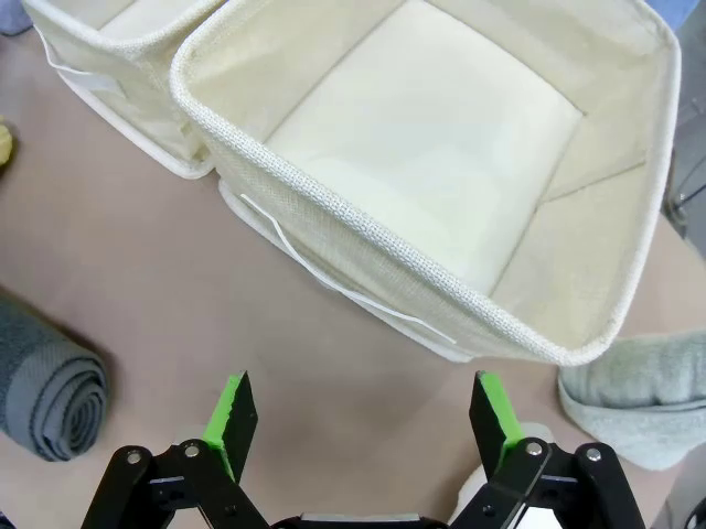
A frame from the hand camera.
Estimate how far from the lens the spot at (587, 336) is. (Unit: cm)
14.8
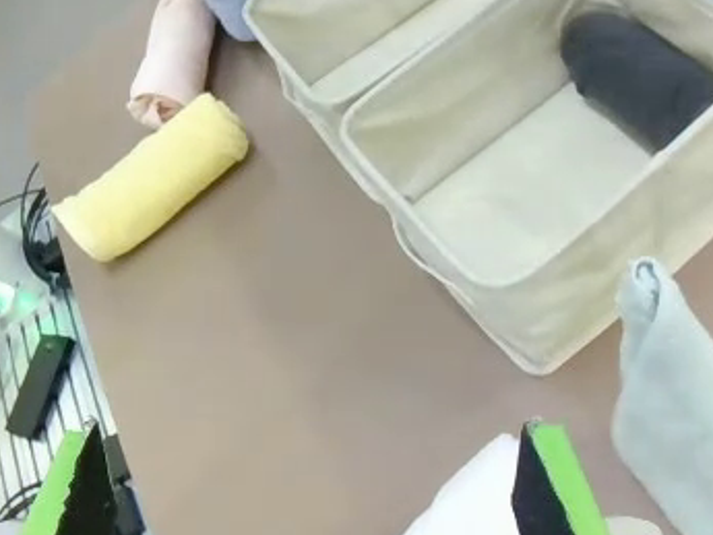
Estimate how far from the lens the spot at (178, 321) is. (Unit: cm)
73.1
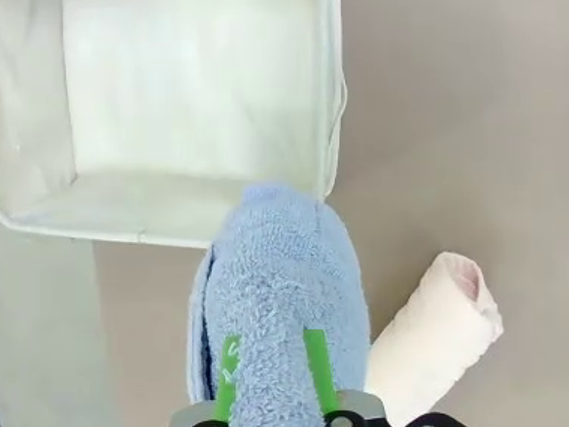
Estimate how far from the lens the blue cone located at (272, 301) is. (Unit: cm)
15.5
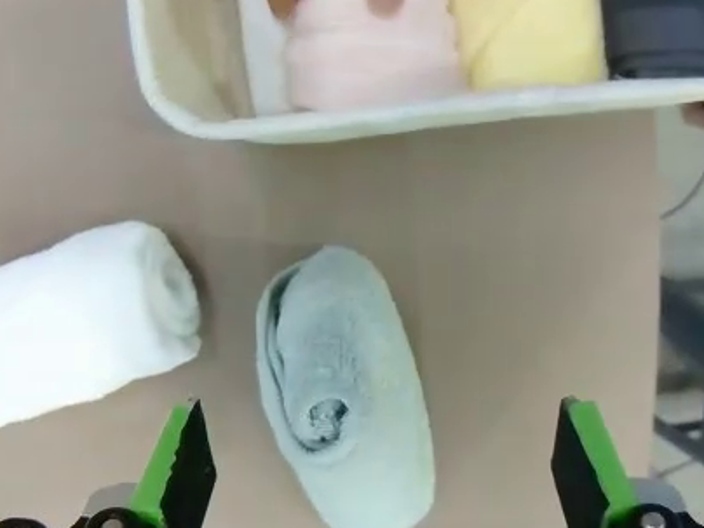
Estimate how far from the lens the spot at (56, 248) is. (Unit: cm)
31.8
